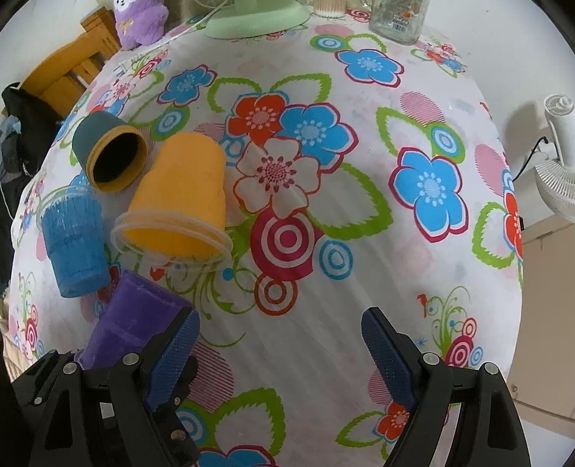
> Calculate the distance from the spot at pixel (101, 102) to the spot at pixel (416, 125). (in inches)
17.5 inches
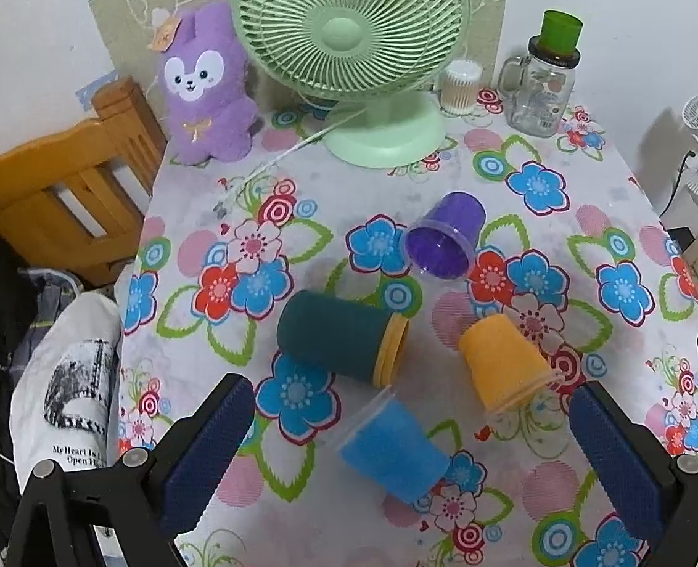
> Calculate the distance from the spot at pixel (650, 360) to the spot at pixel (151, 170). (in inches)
29.7 inches
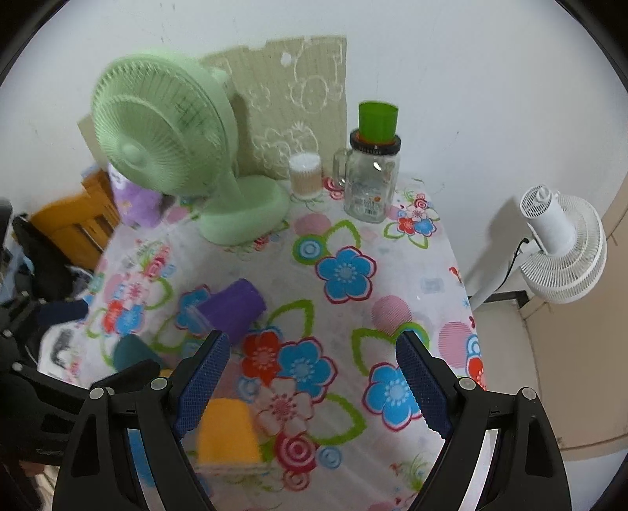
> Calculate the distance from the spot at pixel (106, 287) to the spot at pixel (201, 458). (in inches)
15.4 inches
